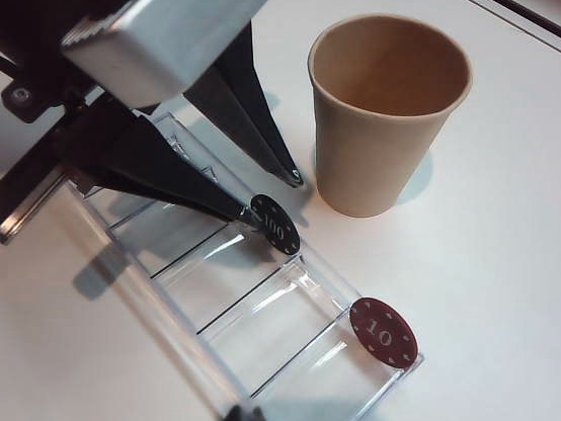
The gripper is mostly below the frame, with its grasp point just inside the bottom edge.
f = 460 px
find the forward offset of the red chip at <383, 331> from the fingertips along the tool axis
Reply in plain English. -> About 99 mm along the axis.
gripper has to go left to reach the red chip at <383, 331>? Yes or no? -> no
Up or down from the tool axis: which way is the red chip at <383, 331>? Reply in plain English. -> Move down.
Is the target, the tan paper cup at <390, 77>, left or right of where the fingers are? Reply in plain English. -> That's right.
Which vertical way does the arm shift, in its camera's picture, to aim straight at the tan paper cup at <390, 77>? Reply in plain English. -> Up, in its own frame.
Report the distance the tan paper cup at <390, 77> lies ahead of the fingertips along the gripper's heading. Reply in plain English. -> 202 mm in the pointing direction.
